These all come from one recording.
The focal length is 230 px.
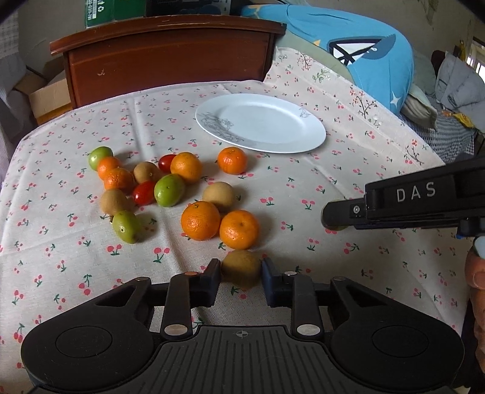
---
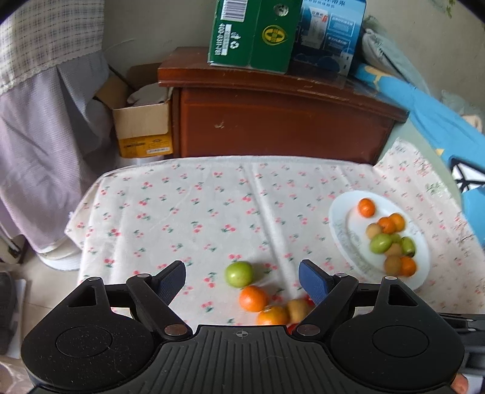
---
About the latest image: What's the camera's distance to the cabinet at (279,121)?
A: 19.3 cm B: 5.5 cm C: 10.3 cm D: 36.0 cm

D

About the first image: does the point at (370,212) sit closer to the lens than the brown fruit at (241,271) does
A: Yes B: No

A

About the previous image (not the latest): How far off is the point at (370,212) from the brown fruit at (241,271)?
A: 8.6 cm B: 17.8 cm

A

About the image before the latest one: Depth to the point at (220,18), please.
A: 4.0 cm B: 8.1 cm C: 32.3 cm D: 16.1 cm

C

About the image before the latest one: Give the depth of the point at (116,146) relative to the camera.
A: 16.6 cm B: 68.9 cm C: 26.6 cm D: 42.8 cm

C

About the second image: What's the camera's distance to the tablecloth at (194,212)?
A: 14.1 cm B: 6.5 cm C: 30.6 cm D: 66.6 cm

C

